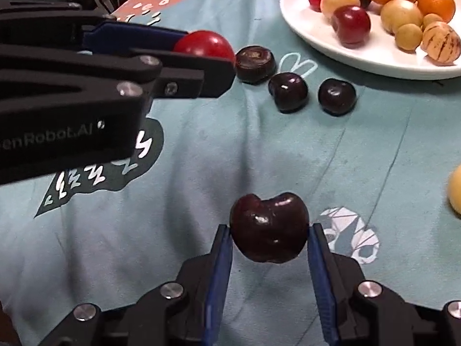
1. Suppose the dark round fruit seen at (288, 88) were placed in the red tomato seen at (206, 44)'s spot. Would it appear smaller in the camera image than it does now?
no
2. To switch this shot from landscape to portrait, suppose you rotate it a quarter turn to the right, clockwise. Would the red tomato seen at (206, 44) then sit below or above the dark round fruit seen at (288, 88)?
above
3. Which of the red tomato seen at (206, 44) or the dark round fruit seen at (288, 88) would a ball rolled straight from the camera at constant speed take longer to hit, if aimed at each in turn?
the dark round fruit
